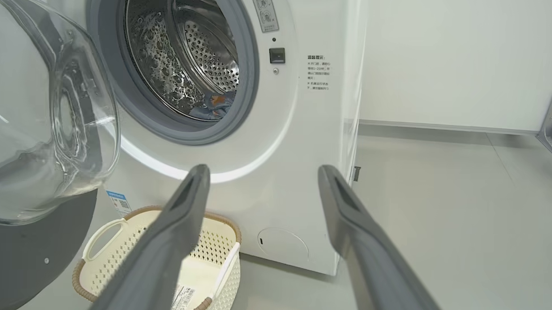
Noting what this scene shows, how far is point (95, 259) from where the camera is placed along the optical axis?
0.50m

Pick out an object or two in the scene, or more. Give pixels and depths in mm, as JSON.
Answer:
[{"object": "clothes", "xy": [216, 106], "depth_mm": 584}]

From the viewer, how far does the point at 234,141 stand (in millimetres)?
472

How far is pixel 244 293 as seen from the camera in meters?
0.57

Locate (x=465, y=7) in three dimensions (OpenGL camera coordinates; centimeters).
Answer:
(50.9, 39.8, -76.9)

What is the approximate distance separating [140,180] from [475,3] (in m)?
0.96

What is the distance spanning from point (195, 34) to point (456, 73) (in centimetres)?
77.5

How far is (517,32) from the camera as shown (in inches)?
30.33

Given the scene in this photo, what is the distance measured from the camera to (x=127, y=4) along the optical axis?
0.46m

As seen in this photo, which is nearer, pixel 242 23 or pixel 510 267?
pixel 242 23

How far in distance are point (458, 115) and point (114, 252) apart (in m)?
1.05

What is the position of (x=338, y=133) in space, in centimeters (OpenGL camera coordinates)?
(8.3, 3.0, -38.7)

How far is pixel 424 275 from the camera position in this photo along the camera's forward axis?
1.941 feet

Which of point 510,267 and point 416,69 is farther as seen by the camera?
point 416,69

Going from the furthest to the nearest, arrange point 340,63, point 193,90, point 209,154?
point 193,90 → point 209,154 → point 340,63

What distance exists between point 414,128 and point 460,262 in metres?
0.61

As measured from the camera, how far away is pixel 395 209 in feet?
2.48

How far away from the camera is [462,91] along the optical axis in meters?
0.90
